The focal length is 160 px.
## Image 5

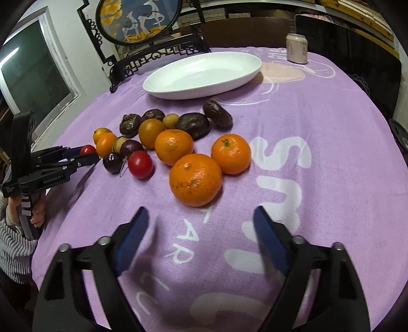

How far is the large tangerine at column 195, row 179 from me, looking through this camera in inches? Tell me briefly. Depth: 4.5 inches.
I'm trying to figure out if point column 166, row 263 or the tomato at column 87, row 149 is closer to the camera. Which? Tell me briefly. Point column 166, row 263 is nearer the lens.
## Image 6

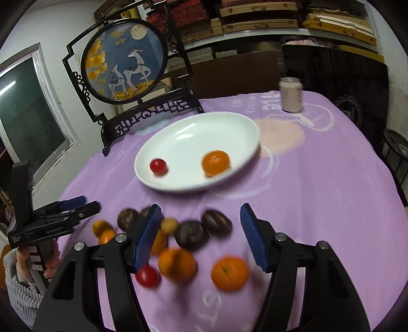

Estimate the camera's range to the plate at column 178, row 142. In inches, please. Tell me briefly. It's about 14.9 inches away.
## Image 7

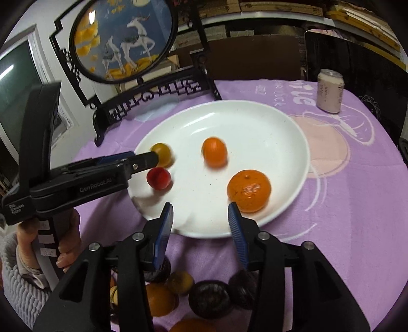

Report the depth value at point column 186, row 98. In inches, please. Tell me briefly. It's roughly 17.4 inches from the lens.
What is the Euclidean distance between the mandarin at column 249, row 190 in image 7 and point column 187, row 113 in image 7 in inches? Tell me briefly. Just about 8.4 inches.
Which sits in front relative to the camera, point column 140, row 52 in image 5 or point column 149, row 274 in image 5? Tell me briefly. Point column 149, row 274 in image 5, it seems.
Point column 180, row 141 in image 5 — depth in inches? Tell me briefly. Point column 180, row 141 in image 5 sits about 5.9 inches away.
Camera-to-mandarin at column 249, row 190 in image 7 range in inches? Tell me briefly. It's 5.5 inches away.
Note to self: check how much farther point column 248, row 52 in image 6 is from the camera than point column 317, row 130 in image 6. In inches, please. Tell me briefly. 21.8 inches more distance.
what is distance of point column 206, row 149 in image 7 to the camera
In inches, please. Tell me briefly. About 7.8 inches from the camera.
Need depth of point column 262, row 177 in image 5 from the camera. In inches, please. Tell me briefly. I'd say 5.4 inches.
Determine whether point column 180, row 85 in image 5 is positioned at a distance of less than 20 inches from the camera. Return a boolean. true
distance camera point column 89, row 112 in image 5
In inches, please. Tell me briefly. The depth is 16.1 inches.
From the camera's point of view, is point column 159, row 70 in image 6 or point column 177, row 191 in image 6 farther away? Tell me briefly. Point column 159, row 70 in image 6 is further away.
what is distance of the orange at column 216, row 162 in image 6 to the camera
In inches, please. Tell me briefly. Looks like 9.0 inches.
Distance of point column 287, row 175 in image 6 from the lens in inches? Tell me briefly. I'd estimate 8.4 inches.
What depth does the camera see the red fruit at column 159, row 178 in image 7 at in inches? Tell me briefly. It's about 7.5 inches away.
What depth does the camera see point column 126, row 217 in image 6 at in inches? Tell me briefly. I'd say 8.3 inches.
